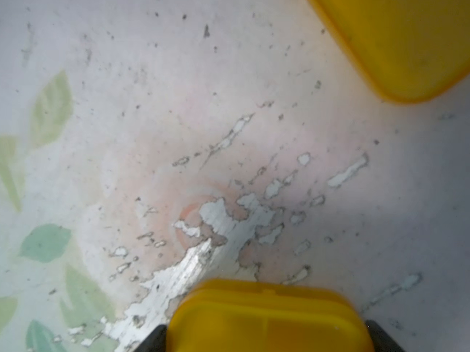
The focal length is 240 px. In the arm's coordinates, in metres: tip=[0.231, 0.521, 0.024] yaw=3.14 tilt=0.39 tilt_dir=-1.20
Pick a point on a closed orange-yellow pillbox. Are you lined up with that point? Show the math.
Closed orange-yellow pillbox: pixel (269, 344)
Going straight down, the gripper lands at: (259, 331)
Error right in the picture: about 0.006 m
Error up in the picture: about 0.007 m, after correcting for the viewing angle (in raw pixels, the point is below the landing spot)
Picture right, in the arm's axes = (cos(yaw), sin(yaw)) = (cos(3.14), sin(3.14)) = (-1.000, 0.002)
Picture up, in the arm's axes = (-sin(yaw), cos(yaw)) = (-0.002, -1.000)
Move = error right * picture right + error up * picture up = 0.006 * (-1.000, 0.002) + 0.007 * (-0.002, -1.000) = (-0.006, -0.007) m
New position = tip + move = (0.231, 0.521) + (-0.006, -0.007) = (0.225, 0.514) m
Distance to move = sqrt((-0.006)^2 + (-0.007)^2) = 0.009 m
Lined up (within 0.02 m)? 0.009 < 0.02, so yes
